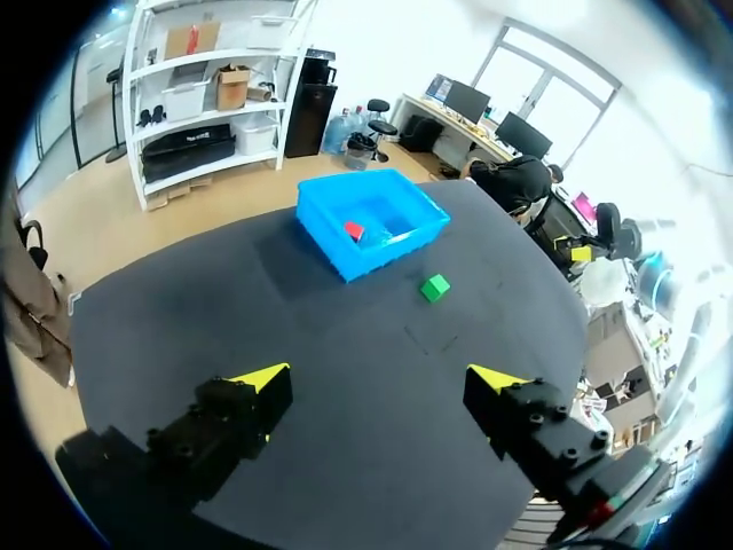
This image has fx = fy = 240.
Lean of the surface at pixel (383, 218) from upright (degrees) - 88°
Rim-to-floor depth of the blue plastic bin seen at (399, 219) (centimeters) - 6.8 cm
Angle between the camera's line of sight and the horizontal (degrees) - 48°
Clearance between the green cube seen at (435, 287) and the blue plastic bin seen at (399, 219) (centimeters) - 5.4 cm
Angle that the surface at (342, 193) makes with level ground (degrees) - 84°
